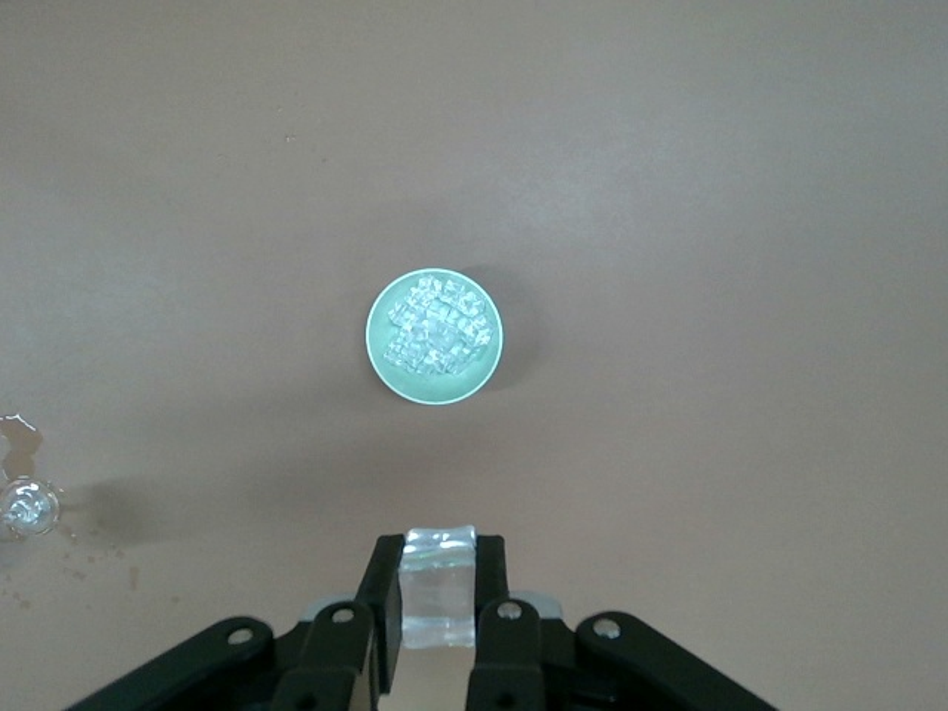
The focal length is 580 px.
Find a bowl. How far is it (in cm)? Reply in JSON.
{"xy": [434, 369], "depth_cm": 59.3}
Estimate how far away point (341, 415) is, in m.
0.63
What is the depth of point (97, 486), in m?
0.66
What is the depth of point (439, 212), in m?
0.59
